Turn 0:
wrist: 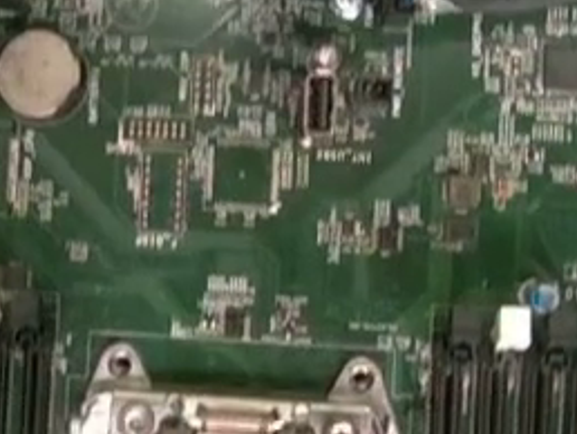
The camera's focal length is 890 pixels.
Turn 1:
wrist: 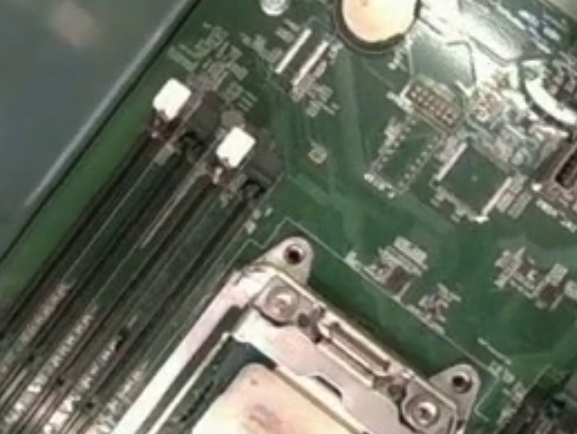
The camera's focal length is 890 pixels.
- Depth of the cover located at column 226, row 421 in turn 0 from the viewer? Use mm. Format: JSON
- {"result_mm": 199}
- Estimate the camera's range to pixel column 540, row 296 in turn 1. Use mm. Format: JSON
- {"result_mm": 244}
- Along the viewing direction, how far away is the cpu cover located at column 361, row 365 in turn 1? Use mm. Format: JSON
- {"result_mm": 235}
